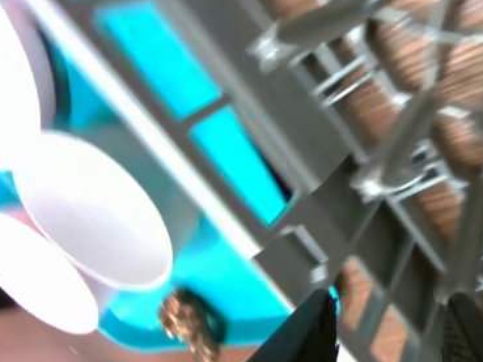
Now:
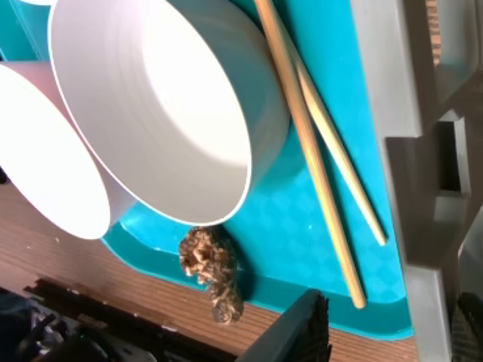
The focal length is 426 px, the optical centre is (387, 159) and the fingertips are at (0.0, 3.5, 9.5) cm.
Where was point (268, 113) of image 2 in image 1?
[176, 198]
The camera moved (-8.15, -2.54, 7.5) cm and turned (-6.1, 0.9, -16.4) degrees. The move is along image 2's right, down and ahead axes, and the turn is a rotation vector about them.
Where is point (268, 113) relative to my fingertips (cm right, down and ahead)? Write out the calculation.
In image 1: (176, 198)
Lens distortion: small
With the camera's turn undone = (176, 198) rotated by (6.1, -0.9, 16.4) degrees = (171, 91)
Shift in x = 171 - 268 = -97 px
Pixels from centre = 171 - 387 = -216 px
Depth = (focal length * move right - pixels from centre * move ahead) / shift = (426 * (-8.15) - (-216) * 7.5) / (-97) = (-3471.9 - (-1620)) / (-97) = -1851.9 / (-97) = 19.1 cm
Right of the camera = (x - centre x) * depth / focal length = (268 - 387) * 19.1 / 426 = -5.3 cm
Down from the camera = (y - centre y) * depth / focal length = (113 - 159) * 19.1 / 426 = -2.1 cm
From the fingertips = (right, down, depth) - fingertips = (-5.3, -2.1, 19.1) - (0.0, 3.5, 9.5) = (-5.3, -5.6, 9.6) cm
If I closed now, would that point be between the fingertips? no
